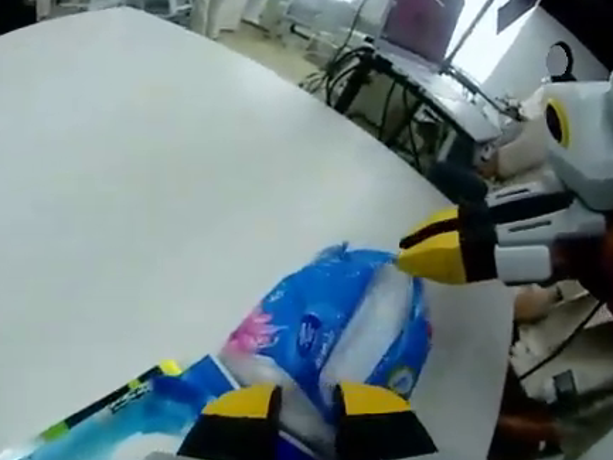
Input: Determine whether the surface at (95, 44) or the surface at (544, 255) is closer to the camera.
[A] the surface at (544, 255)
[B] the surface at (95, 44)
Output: A
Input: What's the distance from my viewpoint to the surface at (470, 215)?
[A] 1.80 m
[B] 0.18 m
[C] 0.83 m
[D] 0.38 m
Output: B
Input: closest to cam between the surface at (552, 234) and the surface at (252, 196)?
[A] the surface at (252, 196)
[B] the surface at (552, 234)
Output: B
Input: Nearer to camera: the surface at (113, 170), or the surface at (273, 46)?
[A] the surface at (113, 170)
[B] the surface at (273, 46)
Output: A
